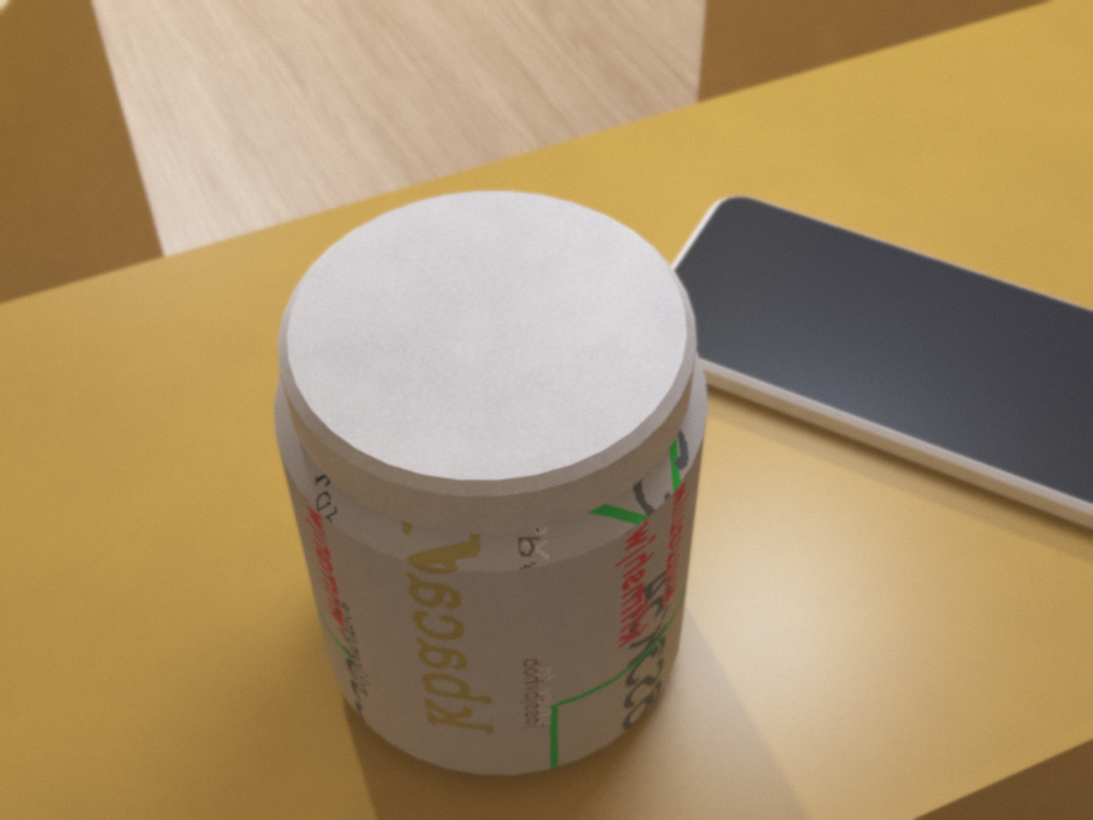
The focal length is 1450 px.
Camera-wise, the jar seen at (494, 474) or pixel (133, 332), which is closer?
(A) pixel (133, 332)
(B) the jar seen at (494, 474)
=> B
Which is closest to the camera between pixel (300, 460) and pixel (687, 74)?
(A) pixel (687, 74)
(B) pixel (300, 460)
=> B
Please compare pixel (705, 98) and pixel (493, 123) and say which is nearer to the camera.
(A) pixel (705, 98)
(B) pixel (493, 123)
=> A
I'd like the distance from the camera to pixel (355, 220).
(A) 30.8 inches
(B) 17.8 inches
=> B
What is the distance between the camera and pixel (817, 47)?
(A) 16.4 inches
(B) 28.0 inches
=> B
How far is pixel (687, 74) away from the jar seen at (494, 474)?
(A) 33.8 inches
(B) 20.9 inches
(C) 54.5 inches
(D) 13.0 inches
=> A
